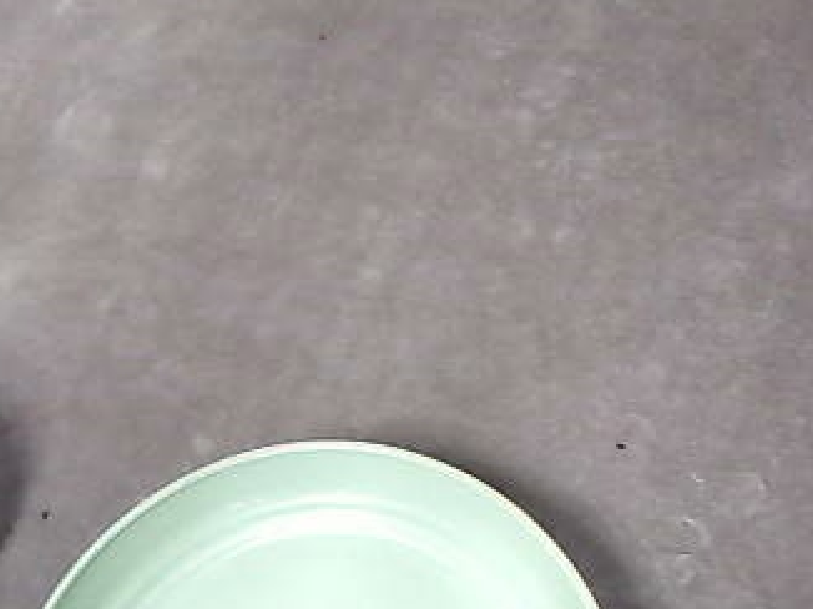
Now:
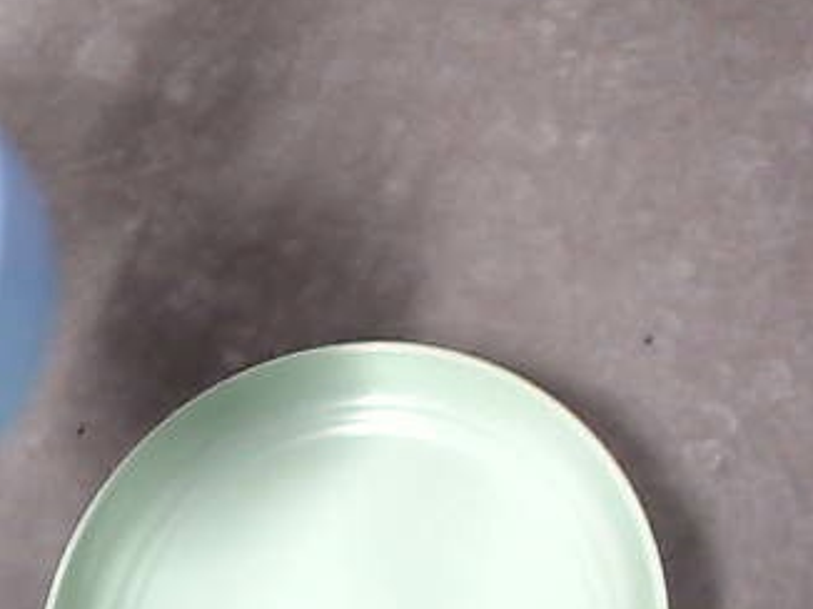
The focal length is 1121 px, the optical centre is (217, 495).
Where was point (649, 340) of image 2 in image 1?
[622, 446]
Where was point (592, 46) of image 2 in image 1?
[569, 137]
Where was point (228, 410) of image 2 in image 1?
[191, 505]
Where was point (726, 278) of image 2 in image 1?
[701, 384]
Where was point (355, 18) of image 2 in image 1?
[332, 99]
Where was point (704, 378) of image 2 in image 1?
[677, 488]
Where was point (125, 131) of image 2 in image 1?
[99, 205]
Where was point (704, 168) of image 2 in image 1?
[680, 268]
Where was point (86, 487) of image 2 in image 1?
[46, 575]
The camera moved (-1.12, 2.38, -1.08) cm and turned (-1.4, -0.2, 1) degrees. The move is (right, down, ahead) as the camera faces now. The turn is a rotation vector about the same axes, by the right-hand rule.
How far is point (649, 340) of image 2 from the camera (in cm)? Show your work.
In image 1: (622, 446)
Lens distortion: small
Corrected for the turn = (622, 446) rotated by (1.4, 0.2, -1) degrees = (626, 411)
Parallax in y = 411 - 340 = 71 px
Pixels from centre = 411 - 495 = -84 px
Depth = (focal length * move down - pixels from centre * move ahead) / parallax = (1121 * 2.38 - (-84) * (-1.08)) / 71 = (2667.98 - 90.72) / 71 = 2577.26 / 71 = 36.3 cm
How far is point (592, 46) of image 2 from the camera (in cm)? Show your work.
In image 1: (569, 137)
Lens distortion: small
Corrected for the turn = (569, 137) rotated by (1.4, 0.2, -1) degrees = (570, 100)
Parallax in y = 100 - 46 = 54 px
Pixels from centre = 100 - 495 = -395 px
Depth = (focal length * move down - pixels from centre * move ahead) / parallax = (1121 * 2.38 - (-395) * (-1.08)) / 54 = (2667.98 - 426.6) / 54 = 2241.38 / 54 = 41.5 cm
